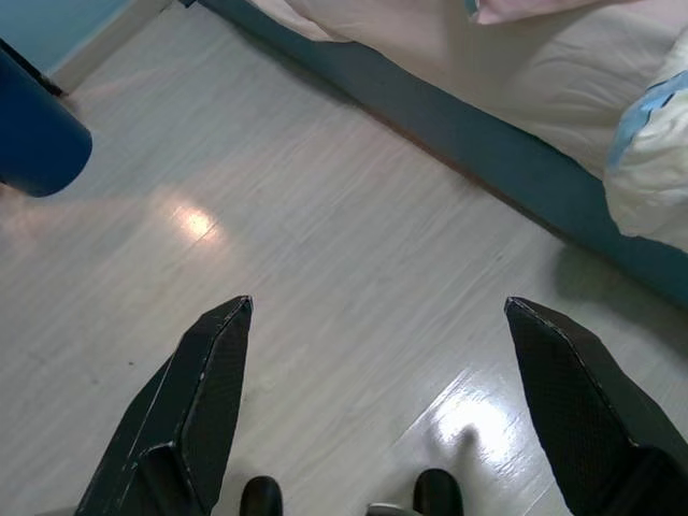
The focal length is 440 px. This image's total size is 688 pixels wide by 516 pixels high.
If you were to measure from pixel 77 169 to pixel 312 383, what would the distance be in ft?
2.709

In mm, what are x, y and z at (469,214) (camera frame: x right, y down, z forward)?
(228, -74, 796)

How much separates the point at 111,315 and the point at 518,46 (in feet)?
2.866

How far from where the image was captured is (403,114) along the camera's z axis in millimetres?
786

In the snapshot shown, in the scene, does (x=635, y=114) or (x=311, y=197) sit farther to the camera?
(x=311, y=197)

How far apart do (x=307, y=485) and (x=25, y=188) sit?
968 millimetres

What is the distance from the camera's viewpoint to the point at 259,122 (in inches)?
39.86

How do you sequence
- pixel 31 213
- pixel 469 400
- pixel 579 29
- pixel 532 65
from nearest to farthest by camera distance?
pixel 579 29
pixel 532 65
pixel 469 400
pixel 31 213

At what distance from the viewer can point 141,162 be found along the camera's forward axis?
1061 millimetres

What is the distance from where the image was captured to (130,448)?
6.4 cm

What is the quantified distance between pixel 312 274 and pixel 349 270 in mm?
73

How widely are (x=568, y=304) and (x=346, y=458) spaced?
422 millimetres

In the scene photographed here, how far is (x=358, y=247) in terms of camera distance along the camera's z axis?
0.824 meters

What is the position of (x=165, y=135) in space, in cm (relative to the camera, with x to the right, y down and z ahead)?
(-43.5, -29.1, 107.5)

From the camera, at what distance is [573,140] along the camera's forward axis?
18.65 inches

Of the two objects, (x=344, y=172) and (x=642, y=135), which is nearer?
(x=642, y=135)

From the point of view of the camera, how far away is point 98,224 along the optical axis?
1.020 metres

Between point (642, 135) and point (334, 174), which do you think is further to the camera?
point (334, 174)

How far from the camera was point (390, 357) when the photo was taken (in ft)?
2.386

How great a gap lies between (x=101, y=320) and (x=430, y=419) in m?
0.687

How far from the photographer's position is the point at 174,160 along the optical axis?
1.034 meters

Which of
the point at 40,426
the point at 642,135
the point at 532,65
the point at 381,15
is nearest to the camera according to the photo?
the point at 642,135

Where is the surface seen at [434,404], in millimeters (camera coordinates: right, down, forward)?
(142, 231, 681)
